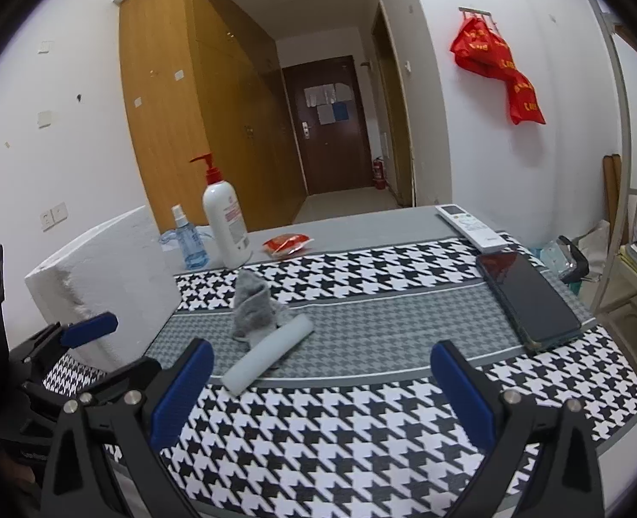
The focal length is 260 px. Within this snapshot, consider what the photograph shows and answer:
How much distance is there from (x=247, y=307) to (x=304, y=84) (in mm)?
3905

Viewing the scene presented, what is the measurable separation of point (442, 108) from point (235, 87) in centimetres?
153.3

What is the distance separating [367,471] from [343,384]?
0.080 meters

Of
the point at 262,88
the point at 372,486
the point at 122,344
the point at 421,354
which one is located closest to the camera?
the point at 372,486

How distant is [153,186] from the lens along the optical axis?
1456 mm

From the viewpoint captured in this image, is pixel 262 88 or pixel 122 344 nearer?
pixel 122 344

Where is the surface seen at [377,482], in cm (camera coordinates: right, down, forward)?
(3.7, 14.2, 11.8)

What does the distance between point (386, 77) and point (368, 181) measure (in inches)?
70.72

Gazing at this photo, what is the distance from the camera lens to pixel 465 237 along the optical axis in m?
0.360

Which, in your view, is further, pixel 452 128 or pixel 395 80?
pixel 395 80

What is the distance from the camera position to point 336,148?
3.605 meters

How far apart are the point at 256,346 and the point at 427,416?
161 millimetres

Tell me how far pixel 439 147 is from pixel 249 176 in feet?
4.425

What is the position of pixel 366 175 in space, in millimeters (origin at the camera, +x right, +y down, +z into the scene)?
(723, -1255, 3749)

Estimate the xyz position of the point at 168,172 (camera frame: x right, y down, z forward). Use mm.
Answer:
(-960, -557, 1408)

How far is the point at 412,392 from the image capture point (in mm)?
176

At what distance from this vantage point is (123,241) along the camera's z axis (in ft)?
0.859

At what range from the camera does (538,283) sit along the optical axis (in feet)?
0.730

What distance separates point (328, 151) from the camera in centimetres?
364.1

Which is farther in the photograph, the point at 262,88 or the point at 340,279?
the point at 262,88

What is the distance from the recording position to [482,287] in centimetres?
26.3

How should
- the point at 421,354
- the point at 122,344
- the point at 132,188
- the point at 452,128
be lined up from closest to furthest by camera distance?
1. the point at 421,354
2. the point at 122,344
3. the point at 452,128
4. the point at 132,188

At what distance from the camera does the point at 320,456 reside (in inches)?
5.66
